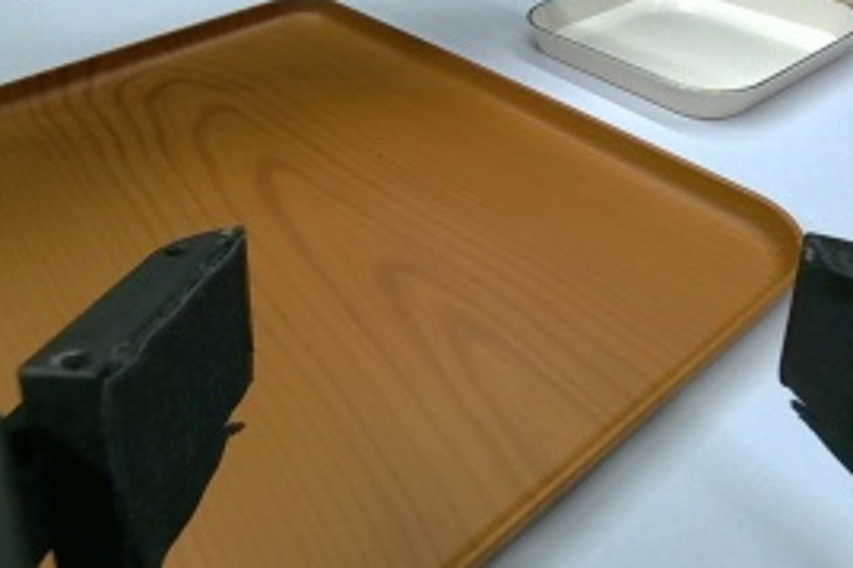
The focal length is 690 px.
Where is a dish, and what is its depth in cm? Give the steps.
Position in the image: (696, 30)
Edges: (543, 3), (814, 70)
Apparent size = √((814 − 543)² + (70 − 3)²) = 279 px
True size ≈ 15.6 cm
Distance from the camera = focal length × true size / apparent size = 690 × 15.6 / 279 = 38.6 cm
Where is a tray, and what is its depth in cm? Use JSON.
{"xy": [302, 245], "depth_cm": 27.8}
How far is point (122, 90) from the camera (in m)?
0.40
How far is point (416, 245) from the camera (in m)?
0.27
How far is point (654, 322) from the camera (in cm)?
23.2
